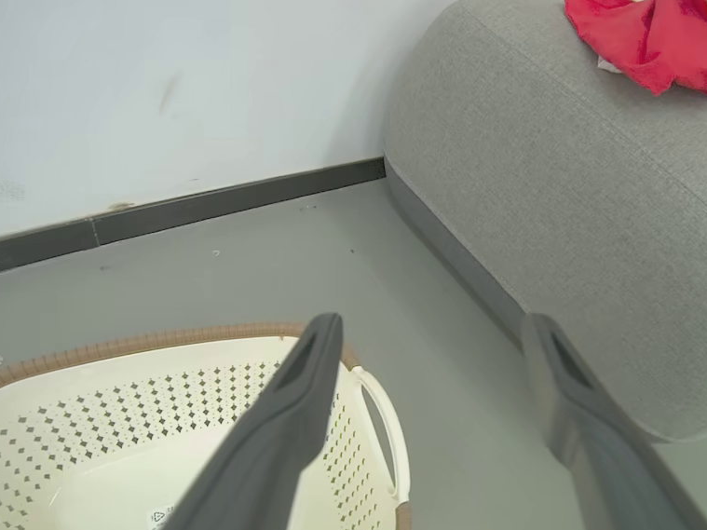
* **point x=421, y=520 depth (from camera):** 45.0 cm.
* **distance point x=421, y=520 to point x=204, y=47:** 51.5 cm.
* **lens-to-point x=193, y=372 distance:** 40.4 cm.
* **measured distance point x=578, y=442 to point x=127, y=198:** 59.4 cm.
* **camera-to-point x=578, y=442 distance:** 6.7 cm.
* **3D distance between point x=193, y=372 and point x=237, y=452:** 35.4 cm.
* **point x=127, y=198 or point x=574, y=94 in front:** Point x=574, y=94.
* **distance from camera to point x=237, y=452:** 7.3 cm.
